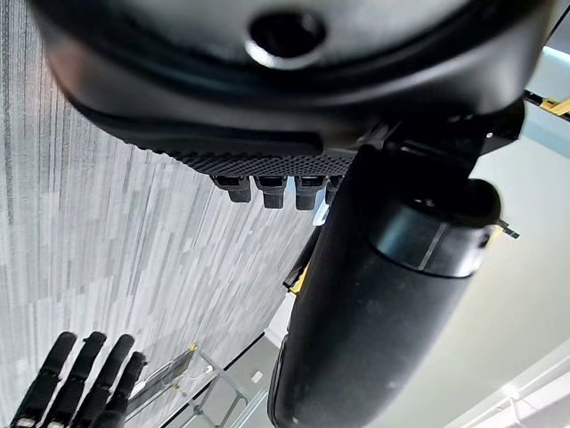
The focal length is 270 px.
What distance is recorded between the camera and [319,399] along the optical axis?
0.068 m

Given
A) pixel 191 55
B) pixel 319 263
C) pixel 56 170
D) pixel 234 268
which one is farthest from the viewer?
pixel 234 268

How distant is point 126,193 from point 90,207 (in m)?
0.099

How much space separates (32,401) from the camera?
0.200 meters

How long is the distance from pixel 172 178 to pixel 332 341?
3.268 ft

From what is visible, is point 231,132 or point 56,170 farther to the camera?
point 56,170

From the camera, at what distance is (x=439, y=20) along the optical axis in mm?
39

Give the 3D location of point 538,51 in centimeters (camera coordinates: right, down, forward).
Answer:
(4.1, -3.0, 4.4)

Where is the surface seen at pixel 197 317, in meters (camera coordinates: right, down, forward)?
(-0.645, 0.593, 1.743)

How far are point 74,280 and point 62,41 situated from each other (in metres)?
1.081

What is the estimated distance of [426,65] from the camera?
0.042 metres

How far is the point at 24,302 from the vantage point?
2.525 feet

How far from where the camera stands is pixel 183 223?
3.674 feet

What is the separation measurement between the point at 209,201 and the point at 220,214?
5.17 inches

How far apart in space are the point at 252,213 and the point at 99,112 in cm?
150.8

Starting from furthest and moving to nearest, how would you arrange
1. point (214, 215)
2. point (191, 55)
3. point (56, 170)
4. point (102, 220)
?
point (214, 215) → point (102, 220) → point (56, 170) → point (191, 55)

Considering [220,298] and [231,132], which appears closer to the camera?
[231,132]

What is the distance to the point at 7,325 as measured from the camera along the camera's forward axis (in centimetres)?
76.9

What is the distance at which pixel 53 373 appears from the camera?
8.66 inches

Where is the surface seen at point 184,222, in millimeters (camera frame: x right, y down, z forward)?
(-468, -15, 1121)

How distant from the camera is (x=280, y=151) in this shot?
63 millimetres

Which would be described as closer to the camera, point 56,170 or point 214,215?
point 56,170

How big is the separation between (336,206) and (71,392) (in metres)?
0.291
